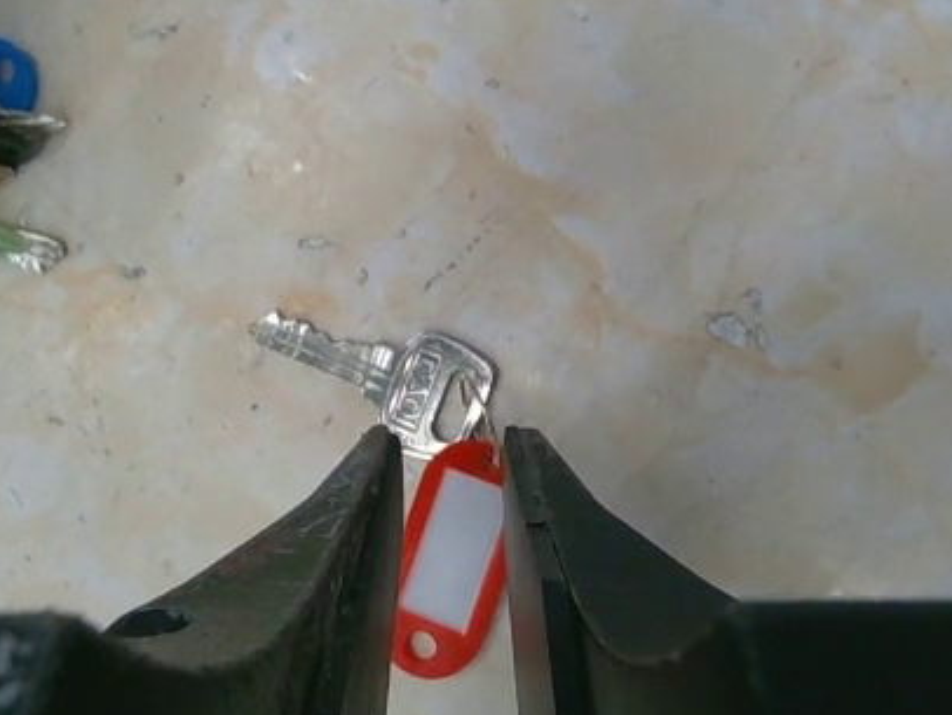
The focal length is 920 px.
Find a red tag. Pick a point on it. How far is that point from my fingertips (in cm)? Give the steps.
Where the fingertips would meet: pixel (457, 446), depth ≈ 14.9 cm
Red tag: pixel (451, 538), depth ≈ 18.2 cm
Forward = object depth − fingertip depth = 18.2 − 14.9 = 3.3 cm
Right of the fingertips ≈ -0.2 cm
Down from the fingertips ≈ 2.3 cm
Distance = √(forward² + right² + down²) = √(3.3² + (-0.2)² + 2.3²) = 4.0 cm
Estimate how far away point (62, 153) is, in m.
0.207
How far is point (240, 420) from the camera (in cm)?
19.4
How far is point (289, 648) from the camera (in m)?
0.063
